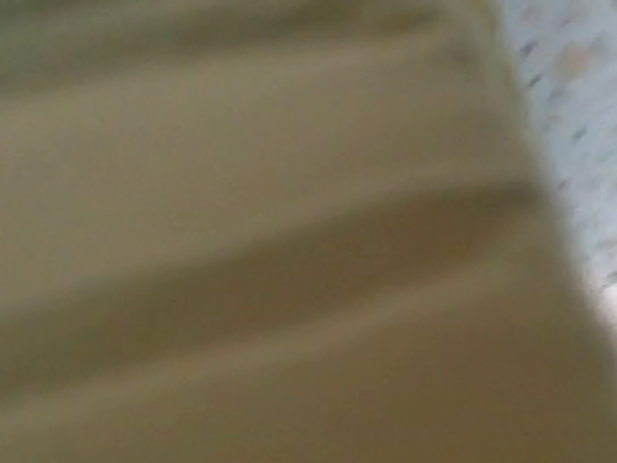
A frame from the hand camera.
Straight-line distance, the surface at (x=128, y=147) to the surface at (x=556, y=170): 51 mm.
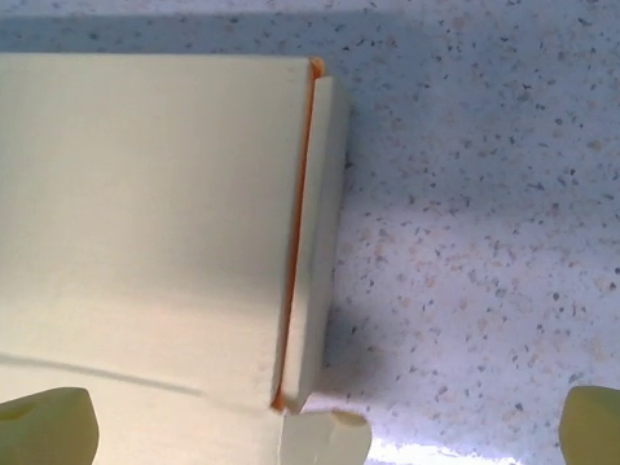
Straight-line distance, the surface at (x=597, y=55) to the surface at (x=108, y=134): 161 mm.
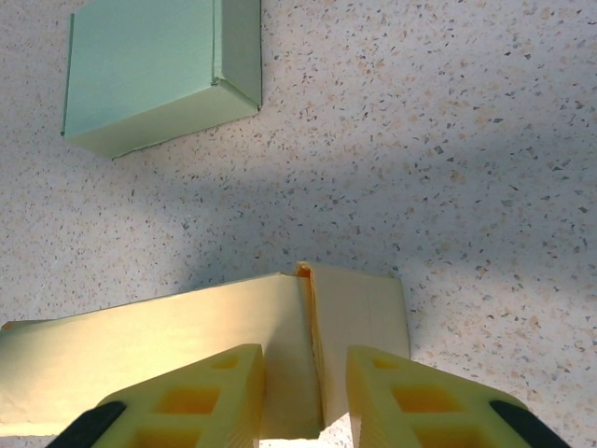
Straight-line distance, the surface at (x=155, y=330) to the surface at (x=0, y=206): 381 mm.
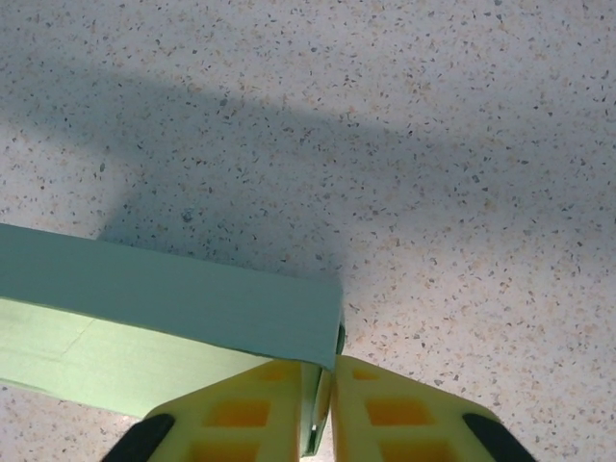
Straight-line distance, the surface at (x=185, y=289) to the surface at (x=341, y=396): 53 mm.
